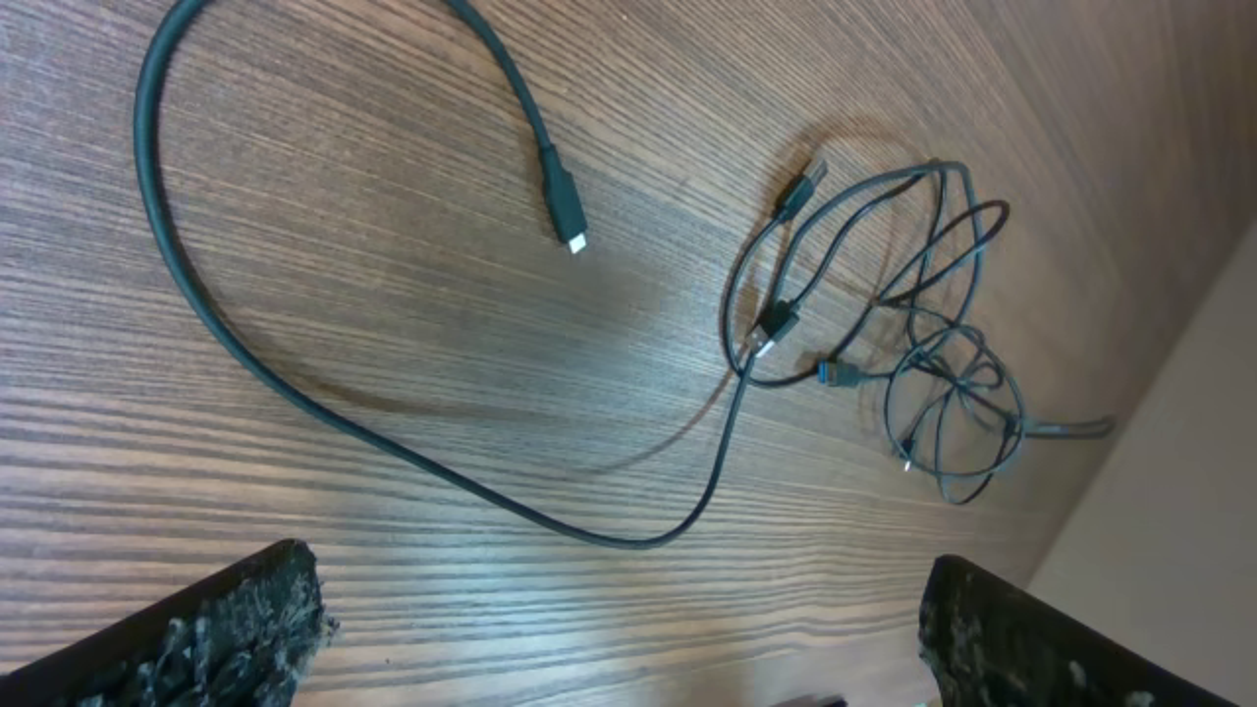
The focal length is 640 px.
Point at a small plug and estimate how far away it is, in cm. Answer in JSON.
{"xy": [792, 199], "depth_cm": 29.1}
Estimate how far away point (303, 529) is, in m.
0.227
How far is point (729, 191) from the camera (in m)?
0.277
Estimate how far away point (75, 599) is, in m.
0.194
